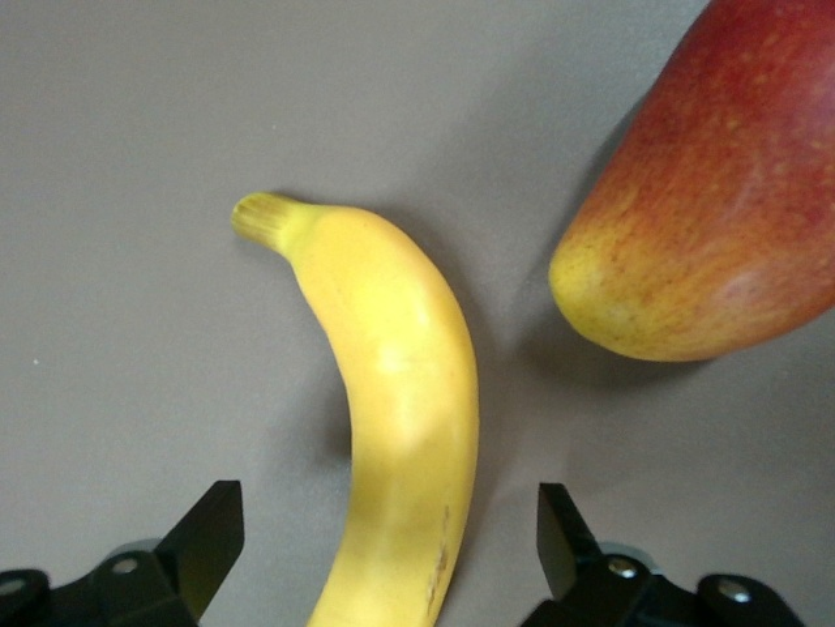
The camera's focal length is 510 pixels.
For the tool tip to get to the mango, move it 6.9 centimeters to the right, 9.2 centimeters up and 5.4 centimeters back.
The banana sits 5.0 centimeters from the gripper's fingertips.
